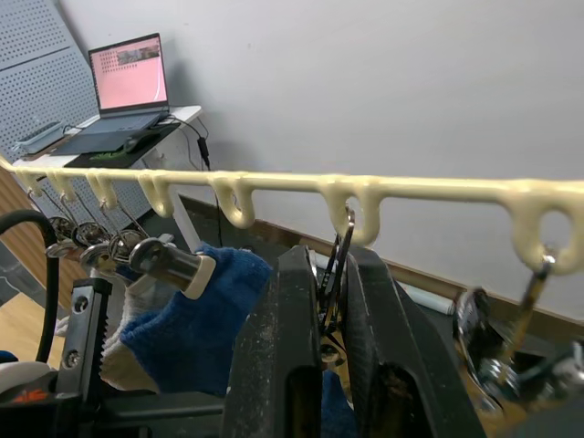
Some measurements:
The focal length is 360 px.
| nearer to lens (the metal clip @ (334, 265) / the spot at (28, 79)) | The metal clip @ (334, 265) |
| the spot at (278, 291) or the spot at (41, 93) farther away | The spot at (41, 93) |
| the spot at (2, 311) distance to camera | 0.547 metres |
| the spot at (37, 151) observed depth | 1.167 metres |
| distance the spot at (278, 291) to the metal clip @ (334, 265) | 0.026 metres |
